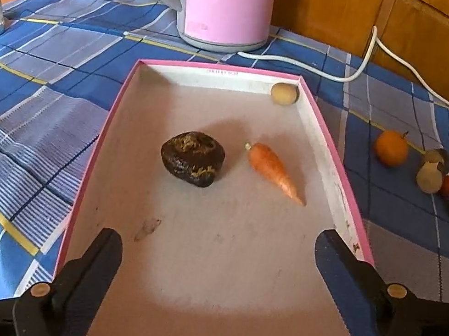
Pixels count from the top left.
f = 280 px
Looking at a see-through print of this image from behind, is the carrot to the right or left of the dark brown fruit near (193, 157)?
left
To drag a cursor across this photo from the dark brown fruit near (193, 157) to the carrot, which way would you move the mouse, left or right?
right
